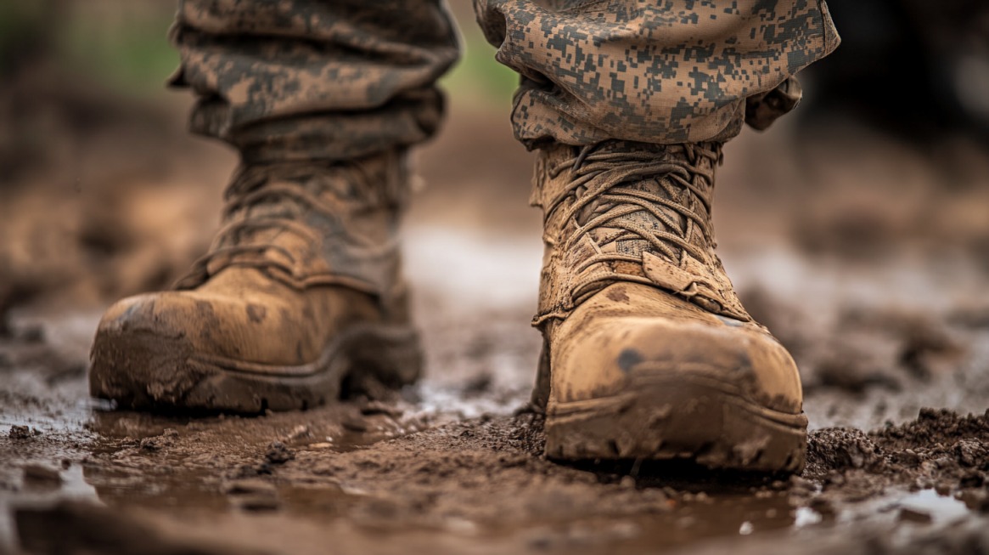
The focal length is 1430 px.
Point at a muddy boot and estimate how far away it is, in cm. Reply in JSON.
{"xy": [273, 300], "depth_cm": 69.4}
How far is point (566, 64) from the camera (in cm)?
63.4
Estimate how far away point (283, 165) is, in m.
0.756
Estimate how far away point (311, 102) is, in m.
0.736
